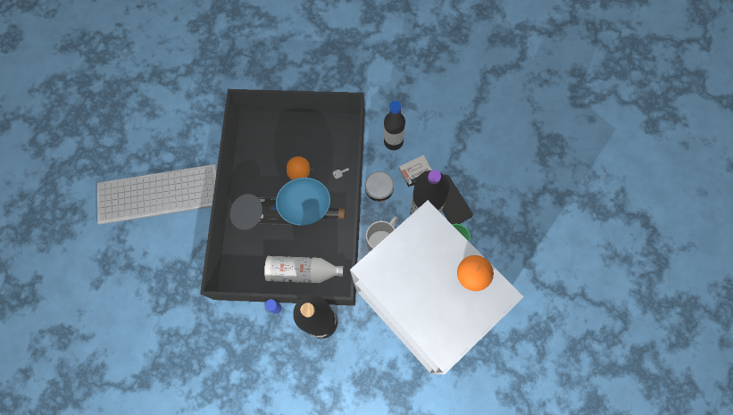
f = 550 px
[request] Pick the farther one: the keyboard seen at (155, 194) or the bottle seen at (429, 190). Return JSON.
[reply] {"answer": "keyboard"}
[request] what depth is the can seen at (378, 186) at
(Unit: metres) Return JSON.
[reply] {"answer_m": 1.59}
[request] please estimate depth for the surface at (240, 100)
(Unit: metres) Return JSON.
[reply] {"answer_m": 1.65}
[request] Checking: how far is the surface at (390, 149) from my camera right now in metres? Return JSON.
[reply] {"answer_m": 1.65}
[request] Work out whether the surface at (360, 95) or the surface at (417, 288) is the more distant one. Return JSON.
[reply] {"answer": "surface at (360, 95)"}
